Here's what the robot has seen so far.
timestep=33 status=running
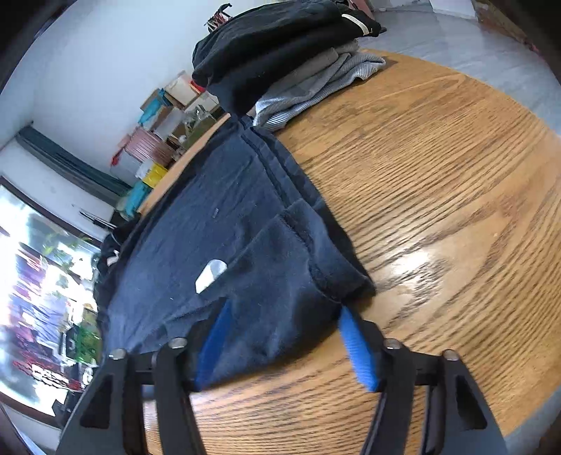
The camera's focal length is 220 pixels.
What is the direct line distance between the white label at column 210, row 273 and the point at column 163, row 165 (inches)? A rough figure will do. 105 in.
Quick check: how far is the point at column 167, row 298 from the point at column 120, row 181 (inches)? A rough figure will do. 124 in.
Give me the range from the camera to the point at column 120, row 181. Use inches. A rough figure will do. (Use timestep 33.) 93 in.
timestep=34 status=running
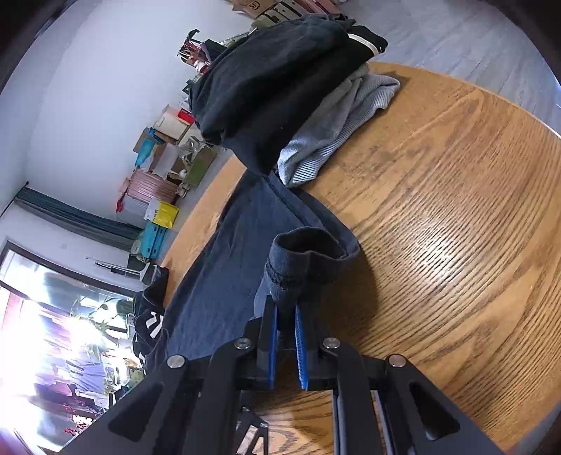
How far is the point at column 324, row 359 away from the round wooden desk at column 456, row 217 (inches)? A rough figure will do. 6 in.
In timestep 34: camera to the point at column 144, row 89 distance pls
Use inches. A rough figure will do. 61 in.
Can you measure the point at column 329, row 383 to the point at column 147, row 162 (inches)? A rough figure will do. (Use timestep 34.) 94 in.
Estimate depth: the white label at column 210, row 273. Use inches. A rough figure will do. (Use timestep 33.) 7 in.
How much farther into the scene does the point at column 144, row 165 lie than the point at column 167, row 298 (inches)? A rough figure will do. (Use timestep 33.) 66 in.
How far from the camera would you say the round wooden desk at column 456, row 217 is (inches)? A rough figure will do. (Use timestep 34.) 5 in.
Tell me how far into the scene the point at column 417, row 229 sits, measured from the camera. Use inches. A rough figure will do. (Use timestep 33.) 4 in.
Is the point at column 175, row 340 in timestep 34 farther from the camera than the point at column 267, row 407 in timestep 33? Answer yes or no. Yes.
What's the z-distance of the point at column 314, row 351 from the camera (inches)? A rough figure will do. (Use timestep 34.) 3 in.
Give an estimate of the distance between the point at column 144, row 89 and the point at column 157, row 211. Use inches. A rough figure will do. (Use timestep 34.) 57 in.
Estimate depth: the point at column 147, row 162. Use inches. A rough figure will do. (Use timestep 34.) 71 in.
